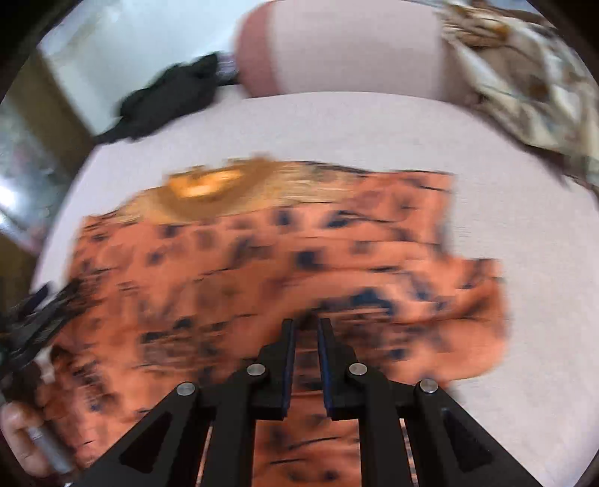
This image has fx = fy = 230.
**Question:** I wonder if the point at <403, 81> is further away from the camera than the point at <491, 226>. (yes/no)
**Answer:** yes

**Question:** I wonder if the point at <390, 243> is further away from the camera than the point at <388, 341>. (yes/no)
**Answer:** yes

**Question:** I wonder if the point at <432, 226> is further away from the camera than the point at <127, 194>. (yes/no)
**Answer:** no

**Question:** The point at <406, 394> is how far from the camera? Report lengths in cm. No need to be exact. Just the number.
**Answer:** 7

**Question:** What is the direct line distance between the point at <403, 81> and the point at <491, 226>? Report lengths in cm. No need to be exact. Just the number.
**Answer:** 30

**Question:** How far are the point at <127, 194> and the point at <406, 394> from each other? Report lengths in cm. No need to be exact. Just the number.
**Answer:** 35

